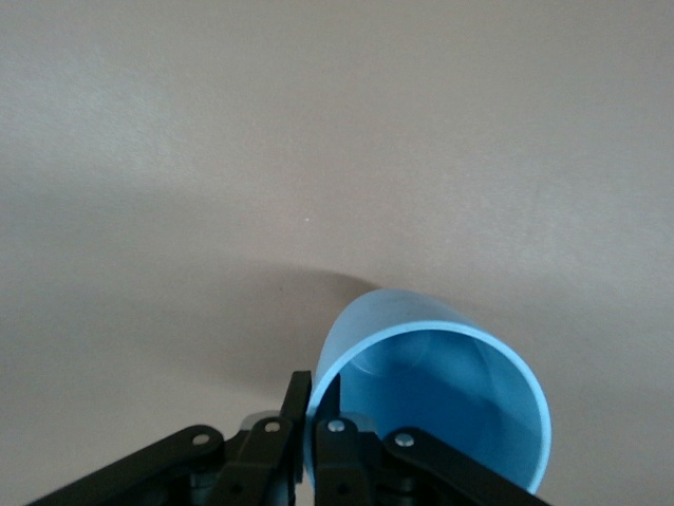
The distance between the camera and the blue cup located at (432, 391) comes out to 19.4 cm.
The z-distance from the camera to the surface at (405, 354) is 22.0 cm.
The surface at (486, 98) sits 22.9 cm from the camera.
Relative to the camera, the surface at (541, 114) sits at a depth of 23.0 cm.
The estimated depth of the surface at (101, 439) from the camera is 24.1 cm.
The distance from the camera to the surface at (314, 31) is 22.4 cm.
